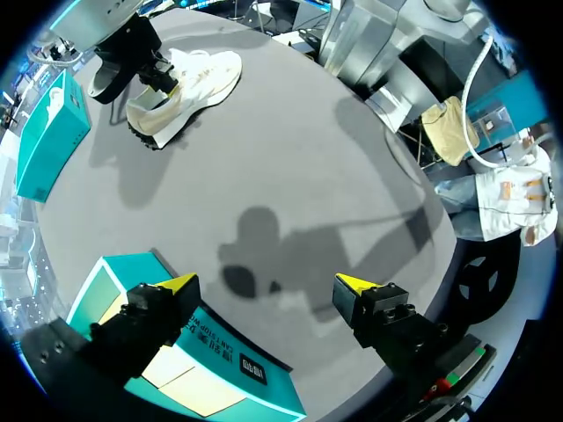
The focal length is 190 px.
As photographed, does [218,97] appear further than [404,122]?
No

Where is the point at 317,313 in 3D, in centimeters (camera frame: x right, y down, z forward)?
(7.9, 19.6, 31.2)

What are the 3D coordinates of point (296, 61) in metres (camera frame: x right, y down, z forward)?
(0.057, -0.421, 0.397)

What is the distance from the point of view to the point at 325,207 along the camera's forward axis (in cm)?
34.3

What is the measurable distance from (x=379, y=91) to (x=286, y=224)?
92.7 cm

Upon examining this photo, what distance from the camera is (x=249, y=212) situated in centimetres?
32.0

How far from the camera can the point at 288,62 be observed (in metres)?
0.392

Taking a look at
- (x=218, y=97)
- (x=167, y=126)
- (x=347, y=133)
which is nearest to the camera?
(x=167, y=126)

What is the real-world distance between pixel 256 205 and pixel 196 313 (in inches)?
8.34

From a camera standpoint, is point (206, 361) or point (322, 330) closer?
point (206, 361)

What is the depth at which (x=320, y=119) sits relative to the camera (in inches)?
14.68

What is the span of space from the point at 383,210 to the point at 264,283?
296mm

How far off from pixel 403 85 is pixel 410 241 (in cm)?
96.7

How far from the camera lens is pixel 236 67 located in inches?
12.16

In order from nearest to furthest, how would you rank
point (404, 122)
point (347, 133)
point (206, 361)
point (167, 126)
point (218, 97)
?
point (206, 361), point (167, 126), point (218, 97), point (347, 133), point (404, 122)

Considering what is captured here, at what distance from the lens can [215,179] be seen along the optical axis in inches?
12.53

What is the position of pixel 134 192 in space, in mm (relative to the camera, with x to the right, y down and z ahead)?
(-279, -37, 288)

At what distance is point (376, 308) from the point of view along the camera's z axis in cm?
6.4

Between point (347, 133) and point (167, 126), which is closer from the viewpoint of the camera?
point (167, 126)

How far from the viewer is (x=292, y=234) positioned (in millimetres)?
326

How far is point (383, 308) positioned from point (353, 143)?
0.389 m

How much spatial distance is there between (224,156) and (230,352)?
1.101 ft

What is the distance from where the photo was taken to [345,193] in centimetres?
35.4
